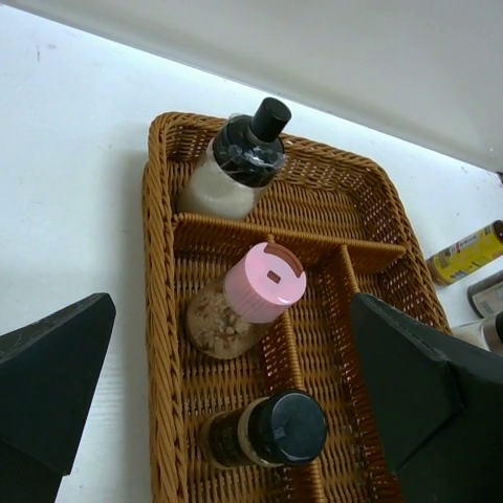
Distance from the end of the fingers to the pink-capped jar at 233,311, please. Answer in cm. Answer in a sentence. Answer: The straight-line distance between the gripper tips and the pink-capped jar at 233,311 is 13.6 cm.
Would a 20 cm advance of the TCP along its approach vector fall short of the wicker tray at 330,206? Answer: yes
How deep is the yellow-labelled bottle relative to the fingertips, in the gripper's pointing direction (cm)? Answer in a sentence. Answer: Measured along the approach axis, the fingertips are short of the yellow-labelled bottle by 22.7 cm.
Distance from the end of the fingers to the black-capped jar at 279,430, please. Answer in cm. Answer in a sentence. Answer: The straight-line distance between the gripper tips and the black-capped jar at 279,430 is 10.6 cm.
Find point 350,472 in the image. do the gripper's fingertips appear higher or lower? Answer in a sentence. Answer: The gripper's fingertips are higher in the image.
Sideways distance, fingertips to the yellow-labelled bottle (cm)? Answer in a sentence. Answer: Relative to the jaws, the side-to-side position of the yellow-labelled bottle is 29.0 cm to the right.
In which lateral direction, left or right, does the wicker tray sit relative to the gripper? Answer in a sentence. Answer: Compared with the jaws, the wicker tray is off to the right.
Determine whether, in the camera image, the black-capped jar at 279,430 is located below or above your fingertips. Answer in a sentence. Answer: In the camera image, the black-capped jar at 279,430 is below the fingertips.
